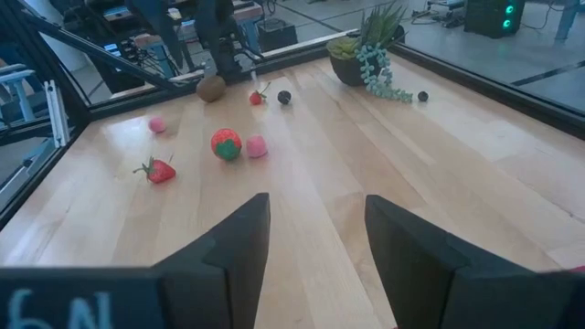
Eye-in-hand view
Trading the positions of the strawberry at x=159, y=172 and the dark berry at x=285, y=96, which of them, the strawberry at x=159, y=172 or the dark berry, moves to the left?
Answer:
the dark berry
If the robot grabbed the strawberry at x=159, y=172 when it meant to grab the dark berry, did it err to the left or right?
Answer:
left
